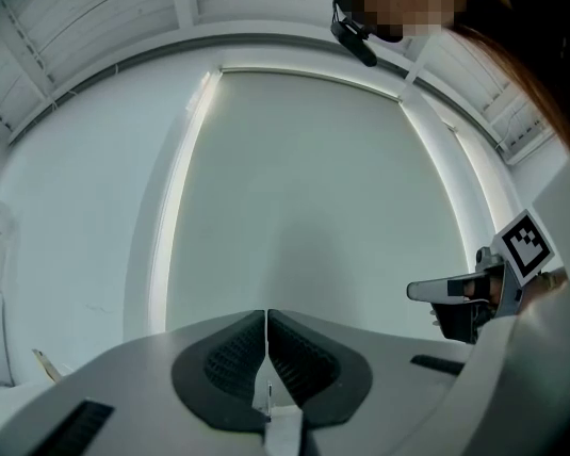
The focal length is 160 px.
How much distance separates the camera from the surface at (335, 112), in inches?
Roughly 34.4 inches.
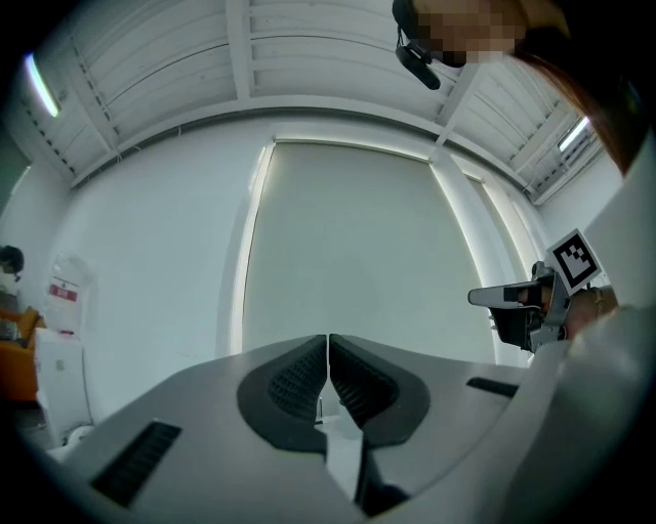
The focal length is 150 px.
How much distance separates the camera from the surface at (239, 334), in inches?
Roughly 23.0 inches.
